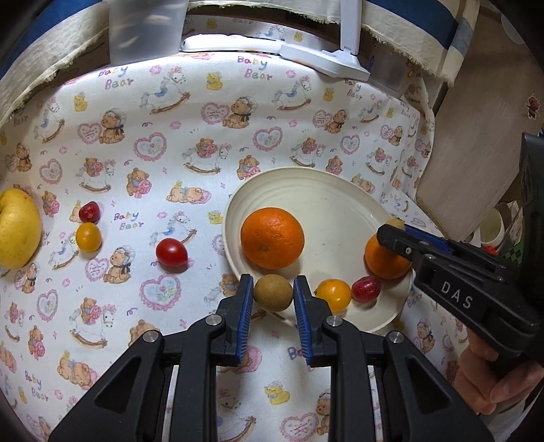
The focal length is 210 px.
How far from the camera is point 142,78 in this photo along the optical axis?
12.0 cm

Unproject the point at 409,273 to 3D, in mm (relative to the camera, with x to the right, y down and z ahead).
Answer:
(140, 47, 174)

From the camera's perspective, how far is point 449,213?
0.966 feet

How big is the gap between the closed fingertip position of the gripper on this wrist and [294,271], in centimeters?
5.2

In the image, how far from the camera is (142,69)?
0.379 ft

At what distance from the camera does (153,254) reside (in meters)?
0.165

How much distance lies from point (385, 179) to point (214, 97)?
0.954 ft

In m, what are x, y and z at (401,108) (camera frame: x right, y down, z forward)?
(0.213, -0.194, 0.253)

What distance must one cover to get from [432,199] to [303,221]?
0.314 metres

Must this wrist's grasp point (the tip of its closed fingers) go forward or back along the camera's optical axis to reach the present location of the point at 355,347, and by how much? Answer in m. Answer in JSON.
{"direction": "back", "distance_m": 0.072}

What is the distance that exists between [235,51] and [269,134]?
115 mm

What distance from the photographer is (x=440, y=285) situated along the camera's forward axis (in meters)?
0.073

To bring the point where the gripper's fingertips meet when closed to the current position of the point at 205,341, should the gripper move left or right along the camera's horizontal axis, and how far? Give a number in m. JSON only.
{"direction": "left", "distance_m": 0.023}

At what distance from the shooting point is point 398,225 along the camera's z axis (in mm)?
155

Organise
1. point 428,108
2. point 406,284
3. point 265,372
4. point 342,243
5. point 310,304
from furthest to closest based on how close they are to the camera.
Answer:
point 428,108
point 342,243
point 406,284
point 265,372
point 310,304

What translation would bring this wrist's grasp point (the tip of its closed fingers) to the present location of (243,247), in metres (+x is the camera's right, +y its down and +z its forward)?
(-0.020, -0.020, 0.027)

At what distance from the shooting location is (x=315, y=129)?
241mm

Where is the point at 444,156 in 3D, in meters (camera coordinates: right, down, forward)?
(0.332, -0.135, 0.279)

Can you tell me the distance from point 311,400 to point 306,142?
275 mm

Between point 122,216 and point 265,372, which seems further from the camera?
point 122,216

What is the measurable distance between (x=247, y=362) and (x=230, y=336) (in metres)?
0.080

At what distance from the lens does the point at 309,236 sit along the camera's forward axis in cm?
20.7

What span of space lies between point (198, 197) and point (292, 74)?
16.7 centimetres

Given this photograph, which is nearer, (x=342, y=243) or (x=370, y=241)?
(x=370, y=241)

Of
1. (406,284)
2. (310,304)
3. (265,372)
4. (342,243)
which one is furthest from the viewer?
(342,243)

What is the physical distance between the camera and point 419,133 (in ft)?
1.000

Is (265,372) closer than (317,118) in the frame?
Yes
